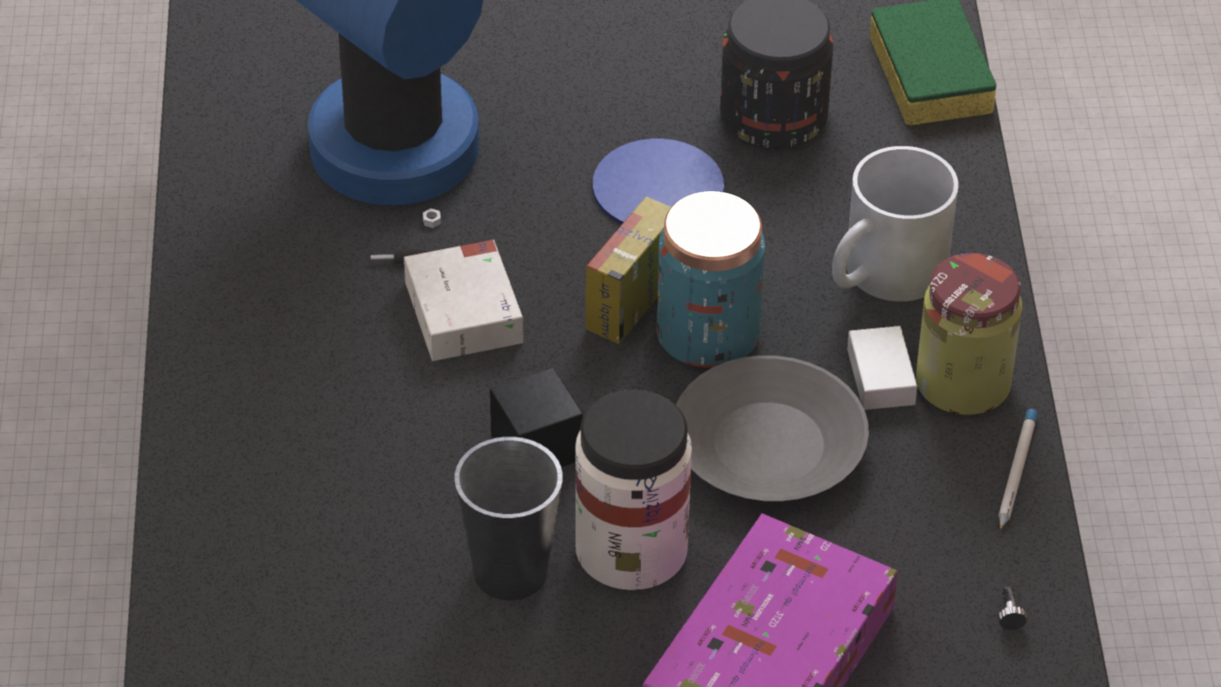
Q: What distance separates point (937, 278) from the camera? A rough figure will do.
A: About 8 feet
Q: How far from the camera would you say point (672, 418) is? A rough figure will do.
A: About 7 feet
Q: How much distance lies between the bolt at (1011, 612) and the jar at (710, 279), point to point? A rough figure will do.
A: About 1 foot
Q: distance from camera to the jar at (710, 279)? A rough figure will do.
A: About 8 feet
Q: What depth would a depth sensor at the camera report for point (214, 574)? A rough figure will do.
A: About 7 feet
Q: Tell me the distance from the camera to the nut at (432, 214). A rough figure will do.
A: About 8 feet
